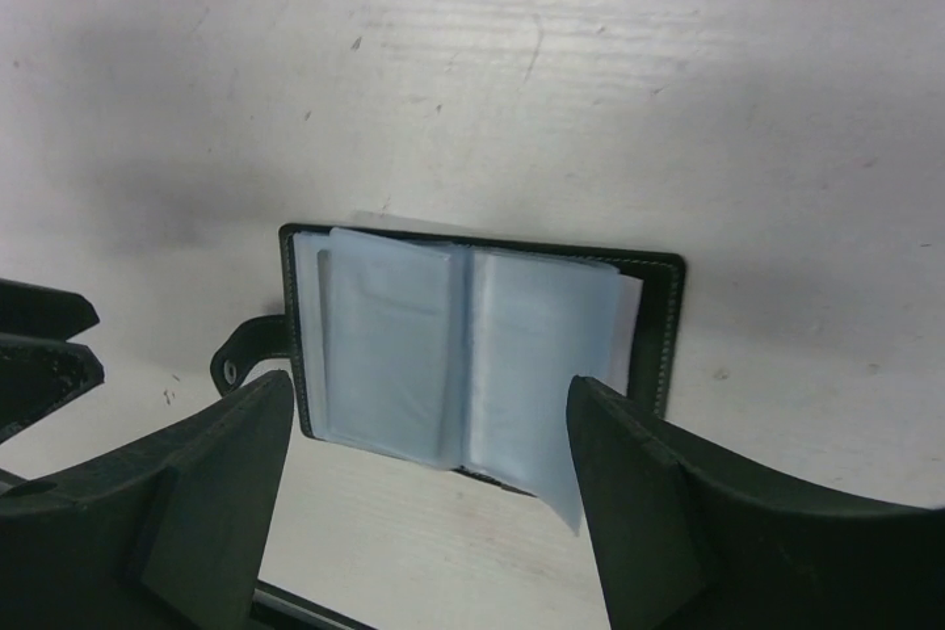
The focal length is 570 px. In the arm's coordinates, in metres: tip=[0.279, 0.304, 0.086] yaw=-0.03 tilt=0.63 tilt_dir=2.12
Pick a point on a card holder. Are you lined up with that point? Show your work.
Card holder: at (264, 340)
Going straight down, the gripper lands at: (496, 305)
Offset right in the image ≈ -0.107 m
Offset up in the image ≈ -0.032 m
Image right, in the arm's axes = (cos(yaw), sin(yaw)) = (cos(-0.03), sin(-0.03)) = (1.000, -0.030)
Image up, in the arm's axes = (-sin(yaw), cos(yaw)) = (0.030, 1.000)
Move = offset right × image right + offset up × image up = -0.107 × (1.000, -0.030) + (-0.032) × (0.030, 1.000) = (-0.108, -0.029) m
New position = tip + move = (0.279, 0.304) + (-0.108, -0.029) = (0.171, 0.275) m
Distance to move = √((-0.108)² + (-0.029)²) = 0.112 m
Lined up (within 0.02 m)? 0.112 ≥ 0.02, so no
